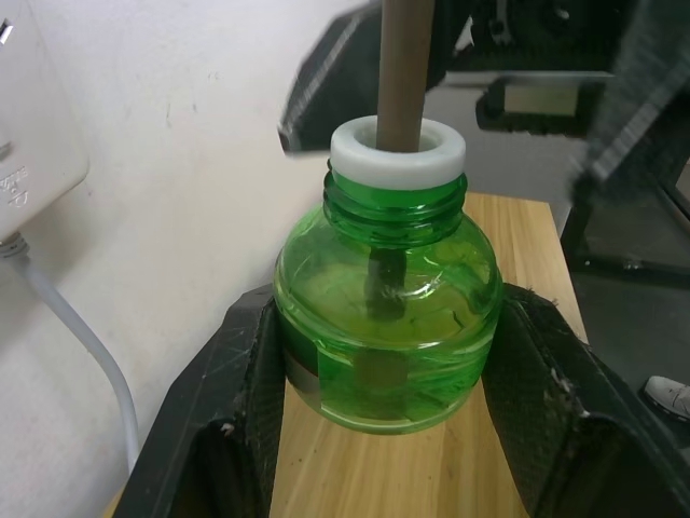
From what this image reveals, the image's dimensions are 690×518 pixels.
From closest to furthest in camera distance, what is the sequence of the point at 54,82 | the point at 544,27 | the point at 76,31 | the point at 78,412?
the point at 544,27 < the point at 54,82 < the point at 76,31 < the point at 78,412

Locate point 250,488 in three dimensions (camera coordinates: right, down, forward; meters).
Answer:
(-0.013, 0.034, 0.063)

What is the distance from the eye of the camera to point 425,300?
7.0 cm

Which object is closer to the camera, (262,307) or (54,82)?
(262,307)

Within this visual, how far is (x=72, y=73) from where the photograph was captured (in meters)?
0.206

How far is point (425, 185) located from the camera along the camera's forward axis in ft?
0.205

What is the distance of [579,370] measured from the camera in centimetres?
6.2

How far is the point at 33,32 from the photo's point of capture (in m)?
0.160

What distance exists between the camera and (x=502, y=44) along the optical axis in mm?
110

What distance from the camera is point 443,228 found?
0.224 ft

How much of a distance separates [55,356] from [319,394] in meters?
0.209

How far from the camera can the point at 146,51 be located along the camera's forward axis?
0.248 m

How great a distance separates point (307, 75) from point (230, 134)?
285 mm

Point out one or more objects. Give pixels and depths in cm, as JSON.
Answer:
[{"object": "liquid bottle", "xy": [388, 325], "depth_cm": 6.9}, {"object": "white collar", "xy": [398, 159], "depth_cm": 6.1}]

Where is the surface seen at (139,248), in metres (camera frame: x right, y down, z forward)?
(-0.129, -0.005, 0.272)

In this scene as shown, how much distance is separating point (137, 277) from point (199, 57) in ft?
0.514

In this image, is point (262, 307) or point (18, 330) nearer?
point (262, 307)
